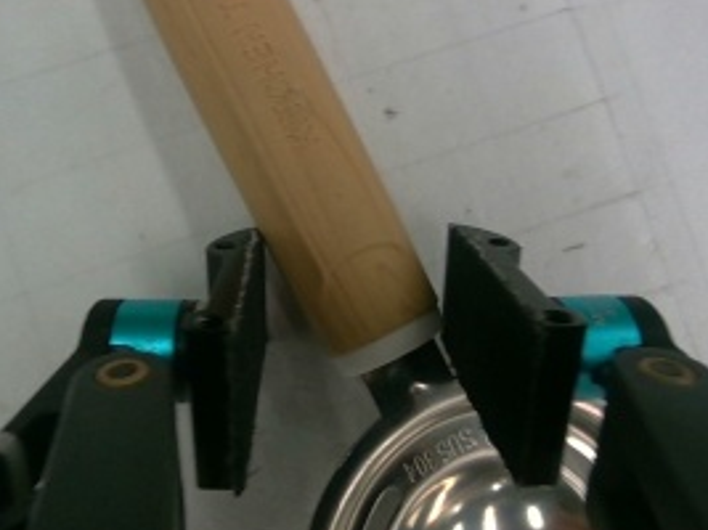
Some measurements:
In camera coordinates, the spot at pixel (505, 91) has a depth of 0.12 m.
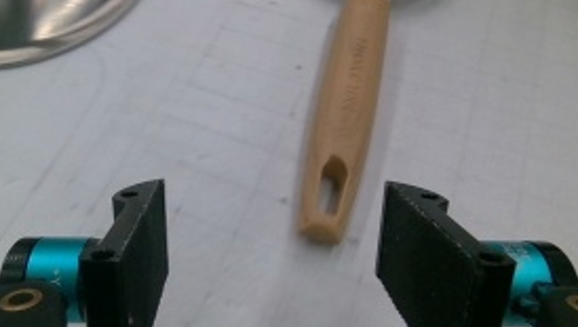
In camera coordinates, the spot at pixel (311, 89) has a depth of 0.21 m.
